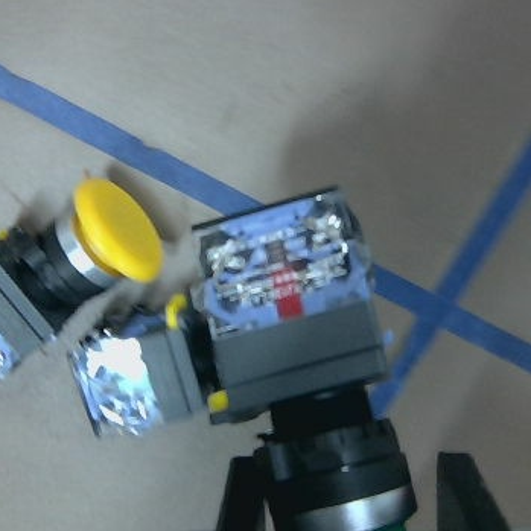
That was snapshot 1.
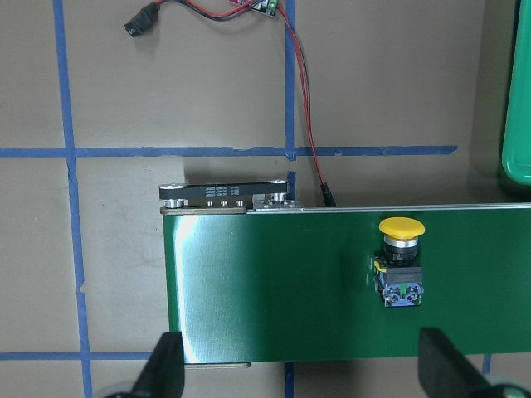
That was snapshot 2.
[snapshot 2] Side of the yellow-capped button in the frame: right.
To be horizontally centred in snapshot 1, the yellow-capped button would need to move right.
